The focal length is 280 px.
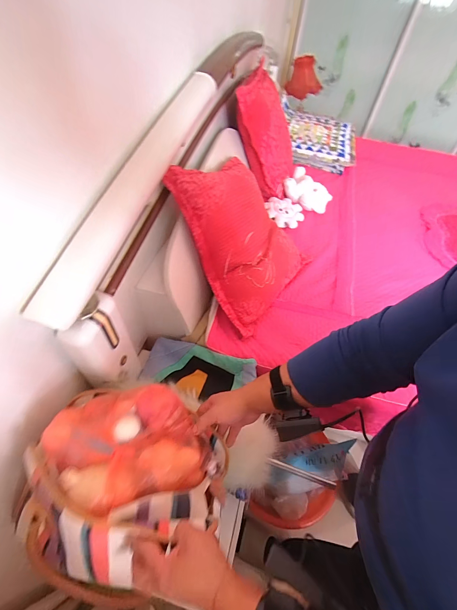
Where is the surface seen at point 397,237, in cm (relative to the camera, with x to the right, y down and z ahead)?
(76.7, -30.5, 128.1)

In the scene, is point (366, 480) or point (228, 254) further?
point (228, 254)

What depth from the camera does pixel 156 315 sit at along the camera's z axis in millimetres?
848

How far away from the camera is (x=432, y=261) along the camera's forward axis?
117.3cm

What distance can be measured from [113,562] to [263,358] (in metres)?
0.494

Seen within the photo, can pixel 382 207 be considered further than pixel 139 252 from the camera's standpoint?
Yes

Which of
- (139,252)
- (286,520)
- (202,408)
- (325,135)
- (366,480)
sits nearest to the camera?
(366,480)

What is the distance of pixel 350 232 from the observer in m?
1.253

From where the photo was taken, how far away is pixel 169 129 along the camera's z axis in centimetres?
94.5

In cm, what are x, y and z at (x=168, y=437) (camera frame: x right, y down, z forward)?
(-10.3, 22.7, 48.5)

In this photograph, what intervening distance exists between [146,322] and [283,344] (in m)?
0.410

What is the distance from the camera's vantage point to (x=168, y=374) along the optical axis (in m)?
0.760

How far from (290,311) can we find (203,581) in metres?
0.682

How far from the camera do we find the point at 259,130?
108.8 centimetres

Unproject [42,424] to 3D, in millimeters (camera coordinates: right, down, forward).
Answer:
(-339, 217, 514)

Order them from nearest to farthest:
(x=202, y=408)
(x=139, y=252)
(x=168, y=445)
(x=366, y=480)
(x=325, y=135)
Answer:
(x=366, y=480)
(x=168, y=445)
(x=202, y=408)
(x=139, y=252)
(x=325, y=135)

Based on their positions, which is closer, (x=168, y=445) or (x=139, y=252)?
(x=168, y=445)

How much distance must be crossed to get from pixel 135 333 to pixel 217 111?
2.568ft

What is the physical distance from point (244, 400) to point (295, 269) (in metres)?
0.635

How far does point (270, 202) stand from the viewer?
3.792 ft

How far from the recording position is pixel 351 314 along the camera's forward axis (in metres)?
0.926

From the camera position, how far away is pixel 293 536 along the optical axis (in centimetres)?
91.3

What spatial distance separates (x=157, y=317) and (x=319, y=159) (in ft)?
4.422
